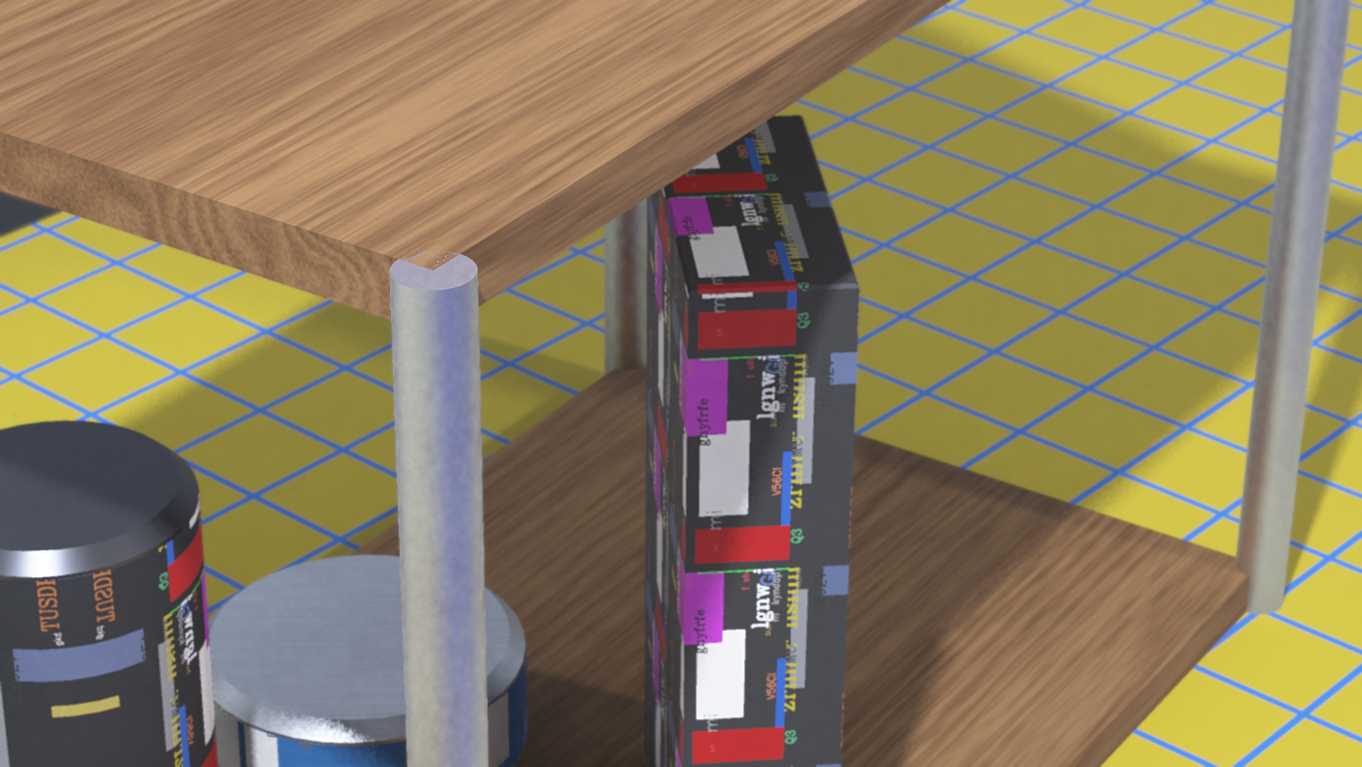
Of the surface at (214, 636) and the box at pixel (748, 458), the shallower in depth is the box at pixel (748, 458).
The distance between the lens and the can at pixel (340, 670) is 847 millimeters.
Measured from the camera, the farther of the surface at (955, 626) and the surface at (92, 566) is the surface at (955, 626).
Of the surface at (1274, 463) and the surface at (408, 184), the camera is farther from the surface at (1274, 463).
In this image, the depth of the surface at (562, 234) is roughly 589 millimeters.
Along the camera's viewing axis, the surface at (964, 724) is 890 millimeters out.
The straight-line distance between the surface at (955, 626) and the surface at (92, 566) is 287 millimeters.
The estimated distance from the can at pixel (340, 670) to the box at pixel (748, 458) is 160 millimeters.
